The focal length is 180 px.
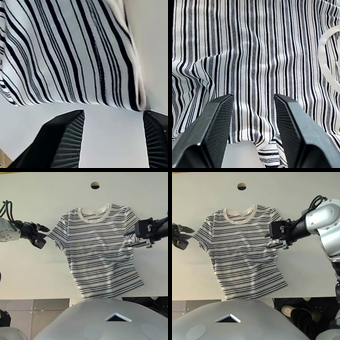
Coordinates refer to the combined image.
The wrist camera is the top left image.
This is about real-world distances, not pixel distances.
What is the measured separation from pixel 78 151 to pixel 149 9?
0.070 metres

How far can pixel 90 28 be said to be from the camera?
3.77 inches

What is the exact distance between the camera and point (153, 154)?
0.233 feet

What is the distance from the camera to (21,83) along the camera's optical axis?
0.574 ft

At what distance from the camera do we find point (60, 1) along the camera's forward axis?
101 millimetres

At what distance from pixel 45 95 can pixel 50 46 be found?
1.83 inches

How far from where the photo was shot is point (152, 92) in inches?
3.54

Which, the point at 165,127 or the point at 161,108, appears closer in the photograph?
the point at 165,127

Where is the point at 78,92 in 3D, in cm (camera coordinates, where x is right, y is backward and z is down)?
(-0.3, -12.3, 0.6)

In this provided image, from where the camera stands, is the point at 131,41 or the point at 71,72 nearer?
the point at 131,41

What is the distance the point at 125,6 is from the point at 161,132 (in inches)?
2.21

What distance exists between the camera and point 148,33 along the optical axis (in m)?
0.081

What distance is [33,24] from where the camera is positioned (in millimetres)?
125

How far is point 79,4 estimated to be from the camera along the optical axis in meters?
0.093

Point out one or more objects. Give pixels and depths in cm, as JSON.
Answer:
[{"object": "hem", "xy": [123, 81], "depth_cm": 9.5}]

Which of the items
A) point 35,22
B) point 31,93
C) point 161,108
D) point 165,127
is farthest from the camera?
point 31,93

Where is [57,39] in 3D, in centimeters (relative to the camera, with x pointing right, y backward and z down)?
(-1.5, -11.6, -2.6)
